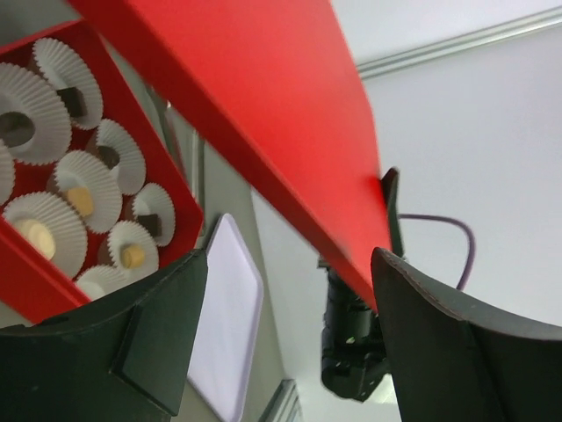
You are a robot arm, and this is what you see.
**Question:** Which of the two gets the smaller horizontal pixel coordinate, the paper cup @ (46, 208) or the red lid?
**Answer:** the paper cup

**Question:** Which side of the image centre is crowded by the paper cup, left or right?
**Answer:** left

